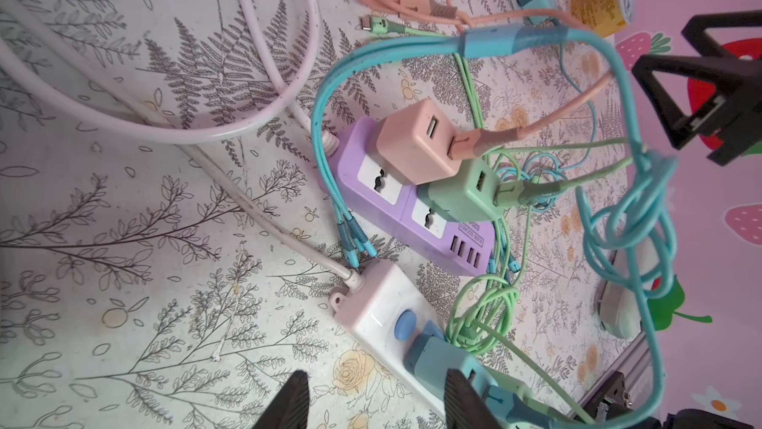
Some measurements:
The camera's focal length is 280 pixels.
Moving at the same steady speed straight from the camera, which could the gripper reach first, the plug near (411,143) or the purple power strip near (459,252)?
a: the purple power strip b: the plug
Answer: b
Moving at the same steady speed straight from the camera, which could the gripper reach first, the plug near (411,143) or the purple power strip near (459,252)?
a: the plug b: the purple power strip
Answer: a
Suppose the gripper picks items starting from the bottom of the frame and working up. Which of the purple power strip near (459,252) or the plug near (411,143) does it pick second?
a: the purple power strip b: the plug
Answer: b
